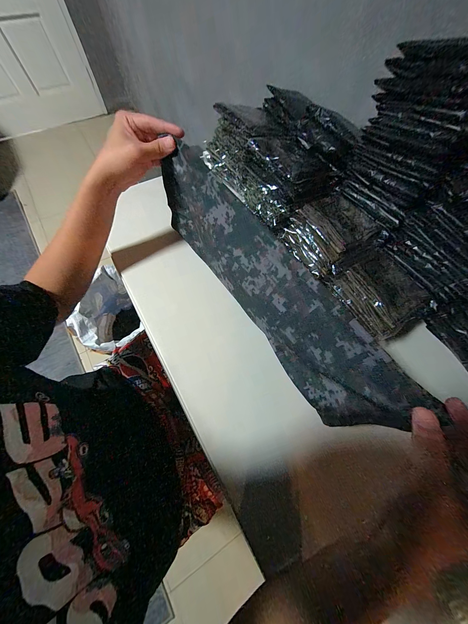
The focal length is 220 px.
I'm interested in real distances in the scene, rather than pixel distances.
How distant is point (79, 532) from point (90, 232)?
1.311 feet

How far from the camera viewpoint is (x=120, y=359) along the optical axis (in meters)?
0.532

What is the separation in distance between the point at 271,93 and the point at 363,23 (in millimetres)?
184

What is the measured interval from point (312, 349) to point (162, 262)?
35.3cm

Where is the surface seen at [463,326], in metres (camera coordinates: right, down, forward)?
(0.390, 0.024, 0.367)

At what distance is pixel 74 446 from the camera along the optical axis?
25.1 centimetres

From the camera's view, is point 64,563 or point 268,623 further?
point 268,623

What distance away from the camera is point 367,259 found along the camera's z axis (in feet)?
1.267

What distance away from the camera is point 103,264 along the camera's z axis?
73.3cm

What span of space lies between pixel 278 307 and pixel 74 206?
0.350 meters

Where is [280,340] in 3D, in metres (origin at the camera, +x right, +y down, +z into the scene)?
(0.071, 0.043, 0.330)

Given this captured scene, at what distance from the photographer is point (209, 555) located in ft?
2.684

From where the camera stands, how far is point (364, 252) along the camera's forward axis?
0.393 metres

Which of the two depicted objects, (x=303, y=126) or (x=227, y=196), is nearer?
(x=227, y=196)

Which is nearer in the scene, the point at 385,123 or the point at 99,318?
the point at 385,123

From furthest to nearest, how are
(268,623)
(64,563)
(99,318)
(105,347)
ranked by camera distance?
1. (99,318)
2. (105,347)
3. (268,623)
4. (64,563)

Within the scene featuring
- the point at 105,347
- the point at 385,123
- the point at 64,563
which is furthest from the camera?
the point at 105,347

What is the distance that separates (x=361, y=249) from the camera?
1.292ft

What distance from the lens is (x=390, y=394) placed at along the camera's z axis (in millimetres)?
216

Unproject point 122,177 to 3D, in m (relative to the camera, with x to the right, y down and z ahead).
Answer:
(-0.171, -0.206, 0.331)

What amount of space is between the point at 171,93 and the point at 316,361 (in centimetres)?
62.7

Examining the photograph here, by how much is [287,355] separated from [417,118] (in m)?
0.387

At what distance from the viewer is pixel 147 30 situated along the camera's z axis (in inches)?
13.35
